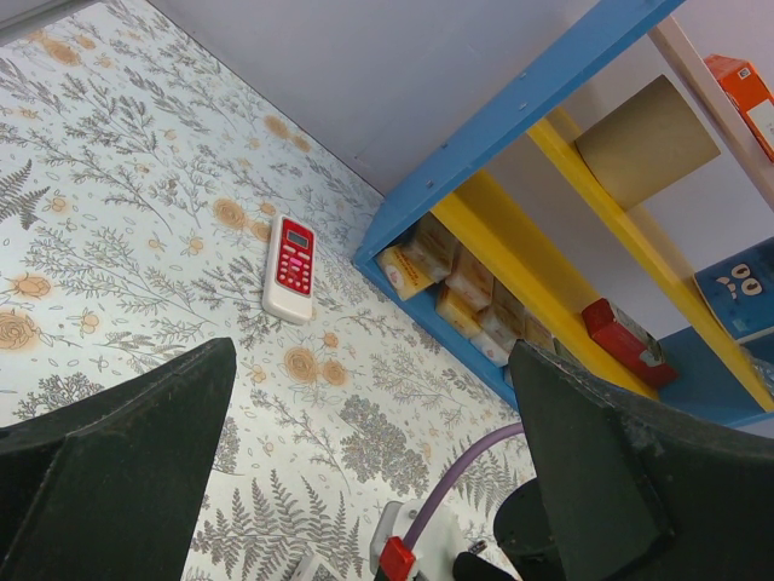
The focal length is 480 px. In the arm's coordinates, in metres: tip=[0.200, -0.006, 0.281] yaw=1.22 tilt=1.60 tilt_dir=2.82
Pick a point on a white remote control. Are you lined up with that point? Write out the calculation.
White remote control: at (288, 283)
Going straight down, the gripper lands at: (94, 531)
Gap right in the image ≈ 0.089 m
Gap up in the image ≈ 0.254 m
Image right, in the arm's axes = (cos(yaw), sin(yaw)) = (cos(1.22), sin(1.22)) = (0.344, 0.939)
Image up, in the arm's axes = (-sin(yaw), cos(yaw)) = (-0.939, 0.344)
Move = gap right × image right + gap up × image up = 0.089 × (0.344, 0.939) + 0.254 × (-0.939, 0.344) = (-0.208, 0.171) m
Goal = tip + move = (0.200, -0.006) + (-0.208, 0.171) = (-0.008, 0.165) m
Length of the move = √((-0.208)² + 0.171²) = 0.269 m
Lined up (within 0.02 m)? 0.269 ≥ 0.02, so no
